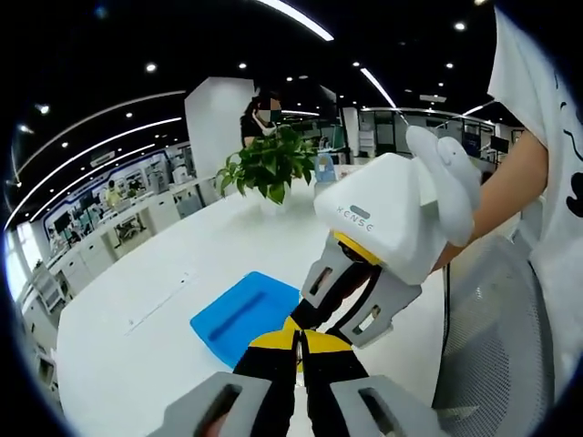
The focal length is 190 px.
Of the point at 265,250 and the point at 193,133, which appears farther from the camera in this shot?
the point at 193,133

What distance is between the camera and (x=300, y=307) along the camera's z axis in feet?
0.51

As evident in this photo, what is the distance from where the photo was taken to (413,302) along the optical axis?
29.7 cm

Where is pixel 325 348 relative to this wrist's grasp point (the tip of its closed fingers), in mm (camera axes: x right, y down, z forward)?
(9, -2, -32)

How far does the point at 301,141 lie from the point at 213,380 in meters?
0.71

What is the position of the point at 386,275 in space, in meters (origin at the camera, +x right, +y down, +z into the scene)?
(0.059, 0.028, 0.123)

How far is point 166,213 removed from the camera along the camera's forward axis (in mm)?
2052

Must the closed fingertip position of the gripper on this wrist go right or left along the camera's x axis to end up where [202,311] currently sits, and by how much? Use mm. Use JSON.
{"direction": "left", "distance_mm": 172}

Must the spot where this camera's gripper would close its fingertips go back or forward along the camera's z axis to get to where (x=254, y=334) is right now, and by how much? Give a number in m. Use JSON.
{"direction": "forward", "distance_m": 0.176}

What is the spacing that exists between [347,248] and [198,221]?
0.91 m

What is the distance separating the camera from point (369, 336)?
122mm

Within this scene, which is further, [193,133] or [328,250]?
[193,133]

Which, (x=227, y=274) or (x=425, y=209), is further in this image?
(x=227, y=274)

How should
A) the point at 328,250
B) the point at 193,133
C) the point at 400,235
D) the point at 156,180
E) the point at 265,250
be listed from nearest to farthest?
the point at 400,235 < the point at 328,250 < the point at 265,250 < the point at 156,180 < the point at 193,133

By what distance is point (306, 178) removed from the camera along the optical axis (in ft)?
2.31

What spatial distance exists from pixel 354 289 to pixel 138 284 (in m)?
0.65

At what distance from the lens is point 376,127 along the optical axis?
491.6 centimetres

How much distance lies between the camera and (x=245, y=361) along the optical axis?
0.217 ft

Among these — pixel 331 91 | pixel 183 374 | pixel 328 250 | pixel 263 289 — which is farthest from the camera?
pixel 331 91

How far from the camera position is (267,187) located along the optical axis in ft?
2.13

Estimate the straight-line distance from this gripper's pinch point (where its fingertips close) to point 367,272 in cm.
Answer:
6.4

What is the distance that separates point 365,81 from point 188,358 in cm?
534.5

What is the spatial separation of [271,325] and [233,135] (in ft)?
9.85

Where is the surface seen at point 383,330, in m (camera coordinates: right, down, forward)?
(0.059, 0.069, 0.118)

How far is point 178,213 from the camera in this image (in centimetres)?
221.7

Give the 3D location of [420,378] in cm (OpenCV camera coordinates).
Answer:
(16.6, 20.0, 17.3)

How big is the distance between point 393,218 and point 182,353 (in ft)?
1.26
